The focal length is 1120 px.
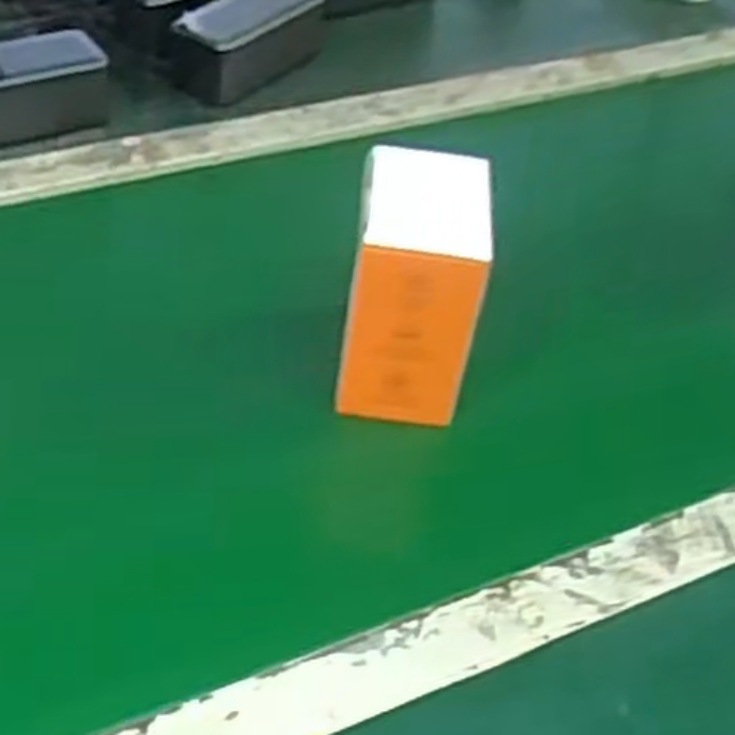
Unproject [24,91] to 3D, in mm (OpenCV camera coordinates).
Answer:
(-229, -184, 747)

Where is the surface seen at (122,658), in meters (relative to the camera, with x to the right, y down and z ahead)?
(-0.131, 0.156, 0.582)

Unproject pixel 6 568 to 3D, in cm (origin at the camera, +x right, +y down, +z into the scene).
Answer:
(-19.4, 10.8, 58.6)

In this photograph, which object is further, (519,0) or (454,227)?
(519,0)

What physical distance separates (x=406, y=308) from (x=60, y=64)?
34.9cm

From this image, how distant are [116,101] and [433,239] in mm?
335

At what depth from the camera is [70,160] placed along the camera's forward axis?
75.3cm

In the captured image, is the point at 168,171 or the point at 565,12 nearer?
the point at 168,171

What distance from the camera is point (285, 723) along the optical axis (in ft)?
1.489

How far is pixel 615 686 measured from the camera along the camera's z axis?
48.8cm

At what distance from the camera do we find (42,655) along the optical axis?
57.7 cm

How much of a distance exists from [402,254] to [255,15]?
376 millimetres

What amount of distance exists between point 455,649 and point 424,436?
161 mm

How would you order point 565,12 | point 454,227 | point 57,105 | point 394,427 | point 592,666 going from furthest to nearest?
point 565,12, point 57,105, point 394,427, point 454,227, point 592,666

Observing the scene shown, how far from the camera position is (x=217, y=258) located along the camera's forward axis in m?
0.800

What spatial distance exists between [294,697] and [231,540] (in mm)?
148

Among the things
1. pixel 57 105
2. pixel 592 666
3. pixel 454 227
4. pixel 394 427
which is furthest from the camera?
pixel 57 105

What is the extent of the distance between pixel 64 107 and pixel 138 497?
0.312m

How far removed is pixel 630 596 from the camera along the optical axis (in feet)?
1.746

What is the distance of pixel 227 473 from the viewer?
611mm

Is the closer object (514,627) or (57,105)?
(514,627)

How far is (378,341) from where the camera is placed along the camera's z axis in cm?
58.3

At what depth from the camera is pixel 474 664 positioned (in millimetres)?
492
